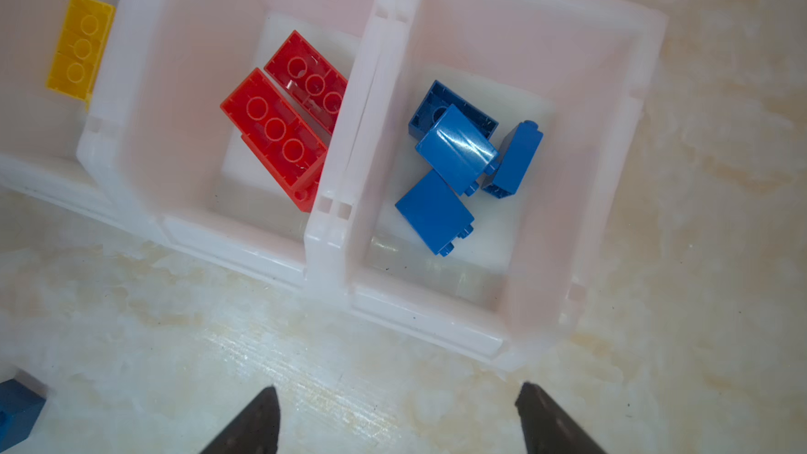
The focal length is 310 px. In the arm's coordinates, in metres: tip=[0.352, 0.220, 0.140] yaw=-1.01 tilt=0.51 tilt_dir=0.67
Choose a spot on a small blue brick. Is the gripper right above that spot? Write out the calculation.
Small blue brick: pixel (429, 207)
Where the gripper would land: (404, 326)
Offset right in the image ≈ 0.015 m
Offset up in the image ≈ 0.067 m
Image right, in the arm's axes = (cos(yaw), sin(yaw)) = (cos(-1.01), sin(-1.01)) = (0.532, -0.847)
Image up, in the arm's axes = (-sin(yaw), cos(yaw)) = (0.847, 0.532)
Move = offset right × image right + offset up × image up = 0.015 × (0.532, -0.847) + 0.067 × (0.847, 0.532) = (0.065, 0.023) m
Target = tip + move = (0.352, 0.220) + (0.065, 0.023) = (0.417, 0.243) m
Length of the move = √(0.065² + 0.023²) = 0.069 m
Lined up (within 0.02 m)? 0.069 ≥ 0.02, so no
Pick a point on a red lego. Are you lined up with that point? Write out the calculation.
Red lego: pixel (290, 150)
Where the gripper would land: (404, 326)
Offset right in the image ≈ -0.067 m
Offset up in the image ≈ 0.099 m
Image right, in the arm's axes = (cos(yaw), sin(yaw)) = (cos(-1.01), sin(-1.01)) = (0.532, -0.847)
Image up, in the arm's axes = (-sin(yaw), cos(yaw)) = (0.847, 0.532)
Move = offset right × image right + offset up × image up = -0.067 × (0.532, -0.847) + 0.099 × (0.847, 0.532) = (0.048, 0.109) m
Target = tip + move = (0.352, 0.220) + (0.048, 0.109) = (0.400, 0.329) m
Length of the move = √(0.048² + 0.109²) = 0.119 m
Lined up (within 0.02 m)? 0.119 ≥ 0.02, so no
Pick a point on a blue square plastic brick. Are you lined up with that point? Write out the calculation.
Blue square plastic brick: pixel (518, 147)
Where the gripper would land: (404, 326)
Offset right in the image ≈ 0.069 m
Offset up in the image ≈ 0.100 m
Image right, in the arm's axes = (cos(yaw), sin(yaw)) = (cos(-1.01), sin(-1.01)) = (0.532, -0.847)
Image up, in the arm's axes = (-sin(yaw), cos(yaw)) = (0.847, 0.532)
Move = offset right × image right + offset up × image up = 0.069 × (0.532, -0.847) + 0.100 × (0.847, 0.532) = (0.121, -0.005) m
Target = tip + move = (0.352, 0.220) + (0.121, -0.005) = (0.473, 0.215) m
Length of the move = √(0.121² + (-0.005)²) = 0.121 m
Lined up (within 0.02 m)? 0.121 ≥ 0.02, so no
